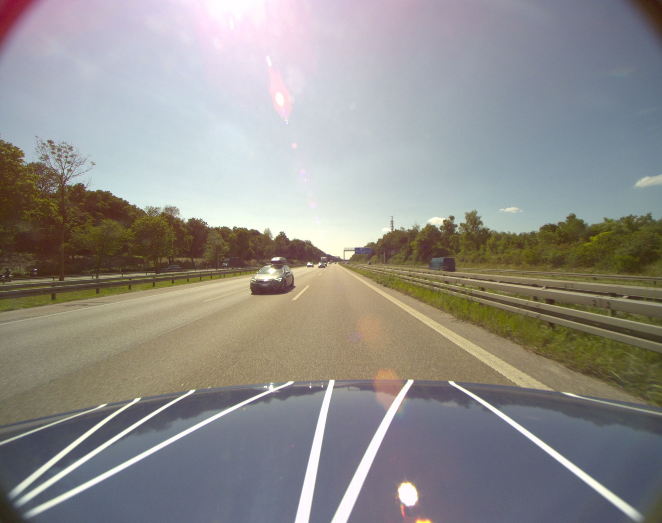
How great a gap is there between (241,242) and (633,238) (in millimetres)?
63620

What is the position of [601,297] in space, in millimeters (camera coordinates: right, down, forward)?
(6684, 835, 5768)

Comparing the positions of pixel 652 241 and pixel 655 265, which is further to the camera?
pixel 652 241

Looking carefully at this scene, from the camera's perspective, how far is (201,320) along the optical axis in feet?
23.1

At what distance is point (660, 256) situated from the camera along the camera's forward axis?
2358 centimetres

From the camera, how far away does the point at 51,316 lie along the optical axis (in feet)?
26.9

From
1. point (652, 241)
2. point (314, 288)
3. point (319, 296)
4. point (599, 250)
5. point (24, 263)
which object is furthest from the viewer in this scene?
point (24, 263)

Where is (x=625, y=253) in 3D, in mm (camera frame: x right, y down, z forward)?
(31798, -1088, 25203)

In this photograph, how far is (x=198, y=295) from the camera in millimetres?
12745

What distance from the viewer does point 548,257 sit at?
34824 millimetres

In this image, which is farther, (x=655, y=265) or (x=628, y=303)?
(x=655, y=265)

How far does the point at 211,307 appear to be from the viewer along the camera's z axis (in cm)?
907

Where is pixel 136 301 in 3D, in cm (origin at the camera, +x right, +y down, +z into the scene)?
(-941, 178, 1118)

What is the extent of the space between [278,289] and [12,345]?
7947 mm

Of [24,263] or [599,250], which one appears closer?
[599,250]

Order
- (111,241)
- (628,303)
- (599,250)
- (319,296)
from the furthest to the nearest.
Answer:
(599,250)
(111,241)
(319,296)
(628,303)

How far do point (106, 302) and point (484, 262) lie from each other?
5680 centimetres

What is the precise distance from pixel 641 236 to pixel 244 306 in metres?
41.3

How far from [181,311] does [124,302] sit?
5153 millimetres

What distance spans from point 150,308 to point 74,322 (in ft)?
7.32

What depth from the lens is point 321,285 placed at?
643 inches

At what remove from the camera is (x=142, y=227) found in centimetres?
3115

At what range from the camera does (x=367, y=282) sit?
55.3 feet
